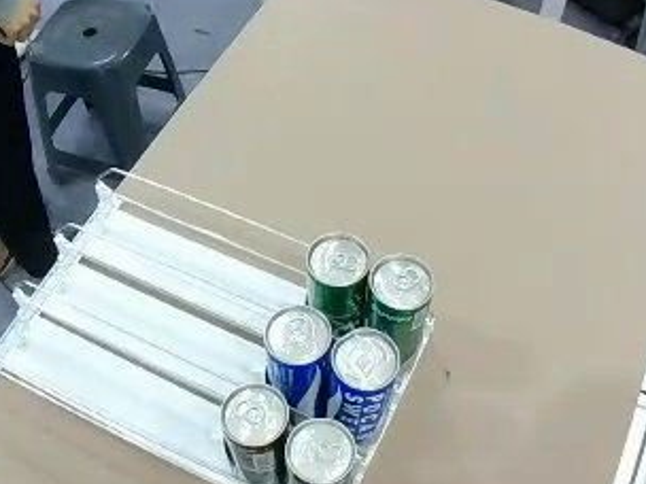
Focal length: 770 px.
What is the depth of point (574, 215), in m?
0.804
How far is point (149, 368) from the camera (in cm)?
71.9
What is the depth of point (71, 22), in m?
1.683
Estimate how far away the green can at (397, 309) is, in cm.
60.3
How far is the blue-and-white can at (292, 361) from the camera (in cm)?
57.8
